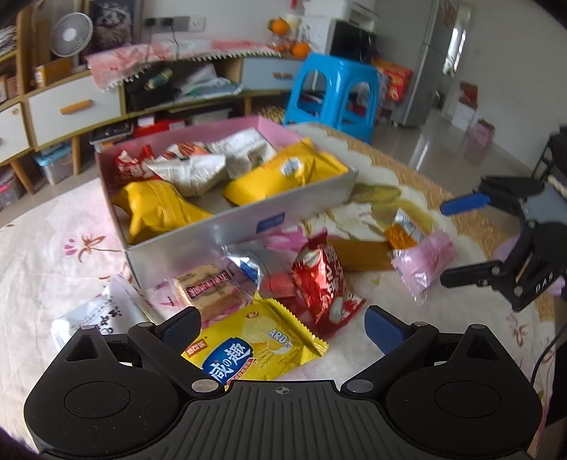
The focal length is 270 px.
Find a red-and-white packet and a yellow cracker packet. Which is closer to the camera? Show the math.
Red-and-white packet: pixel (318, 275), depth ≈ 18.4 cm
Yellow cracker packet: pixel (298, 165), depth ≈ 25.1 cm
Compare the depths: 18.4 < 25.1
Answer: red-and-white packet
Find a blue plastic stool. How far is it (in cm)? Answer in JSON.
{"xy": [343, 74], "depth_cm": 90.3}
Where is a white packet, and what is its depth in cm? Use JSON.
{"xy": [121, 307], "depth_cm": 15.9}
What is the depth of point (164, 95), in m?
0.827
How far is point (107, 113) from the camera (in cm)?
71.8
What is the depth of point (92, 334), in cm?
7.4
